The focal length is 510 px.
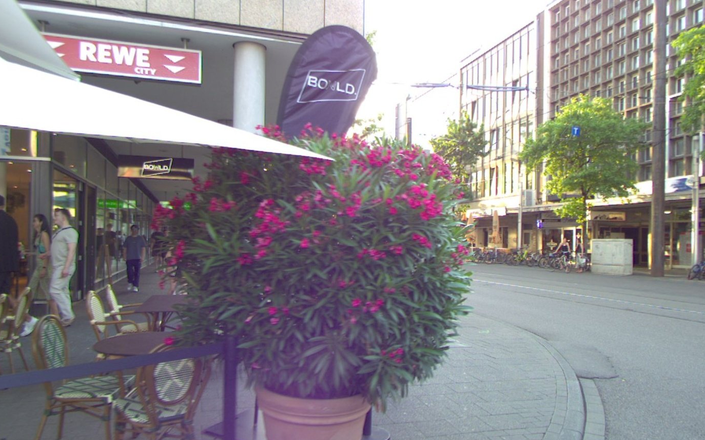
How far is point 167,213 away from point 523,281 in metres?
18.4

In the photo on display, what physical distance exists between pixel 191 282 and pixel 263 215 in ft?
1.76

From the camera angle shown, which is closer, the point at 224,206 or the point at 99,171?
the point at 224,206

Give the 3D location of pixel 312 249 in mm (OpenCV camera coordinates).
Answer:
(-183, 132, 2329)

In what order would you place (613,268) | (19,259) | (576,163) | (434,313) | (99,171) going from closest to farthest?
1. (19,259)
2. (434,313)
3. (99,171)
4. (613,268)
5. (576,163)

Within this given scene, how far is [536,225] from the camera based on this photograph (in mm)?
37251

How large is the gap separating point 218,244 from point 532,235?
38688mm

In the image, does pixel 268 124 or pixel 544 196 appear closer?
pixel 268 124

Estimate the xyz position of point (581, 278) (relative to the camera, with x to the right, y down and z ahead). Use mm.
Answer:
(9515, 2342, 21327)

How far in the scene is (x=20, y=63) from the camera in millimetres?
2390

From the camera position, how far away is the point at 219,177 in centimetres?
264

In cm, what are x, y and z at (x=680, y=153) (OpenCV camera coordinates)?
(1673, -326, 2646)

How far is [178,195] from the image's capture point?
2832 mm

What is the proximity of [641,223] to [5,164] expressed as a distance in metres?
36.3

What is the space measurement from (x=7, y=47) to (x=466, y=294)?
45.0 feet

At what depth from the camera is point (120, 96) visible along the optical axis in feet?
7.61

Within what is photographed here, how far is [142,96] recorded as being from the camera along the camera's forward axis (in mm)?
2427

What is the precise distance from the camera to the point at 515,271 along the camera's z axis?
1000 inches

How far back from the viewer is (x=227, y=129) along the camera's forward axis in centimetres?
236

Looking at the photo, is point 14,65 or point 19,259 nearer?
point 14,65

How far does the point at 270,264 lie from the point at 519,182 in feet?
129

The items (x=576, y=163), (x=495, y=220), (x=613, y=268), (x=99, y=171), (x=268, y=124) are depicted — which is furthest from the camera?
(x=495, y=220)

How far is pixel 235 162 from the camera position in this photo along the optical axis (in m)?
2.67
